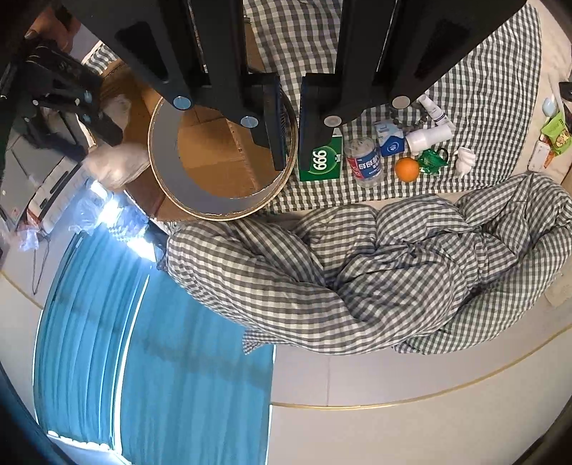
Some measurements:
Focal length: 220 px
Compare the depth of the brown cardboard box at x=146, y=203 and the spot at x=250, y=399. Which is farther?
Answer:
spot at x=250, y=399
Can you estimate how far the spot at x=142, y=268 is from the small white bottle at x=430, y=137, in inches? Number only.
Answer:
101.2
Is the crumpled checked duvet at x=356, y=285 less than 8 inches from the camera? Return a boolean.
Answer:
False
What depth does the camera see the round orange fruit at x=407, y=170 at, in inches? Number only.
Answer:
16.3
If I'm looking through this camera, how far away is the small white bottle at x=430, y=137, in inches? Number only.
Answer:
13.6
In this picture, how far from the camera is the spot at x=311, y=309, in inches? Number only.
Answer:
14.2
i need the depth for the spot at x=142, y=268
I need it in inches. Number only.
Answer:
76.2
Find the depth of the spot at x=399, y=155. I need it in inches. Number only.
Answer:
16.7
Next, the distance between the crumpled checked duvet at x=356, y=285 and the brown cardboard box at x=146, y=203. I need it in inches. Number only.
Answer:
18.0
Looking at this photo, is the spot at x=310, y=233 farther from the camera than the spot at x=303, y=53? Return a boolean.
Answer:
True
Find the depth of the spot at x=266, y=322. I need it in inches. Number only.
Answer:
13.9
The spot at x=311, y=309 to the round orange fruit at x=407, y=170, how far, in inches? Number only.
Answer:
13.2
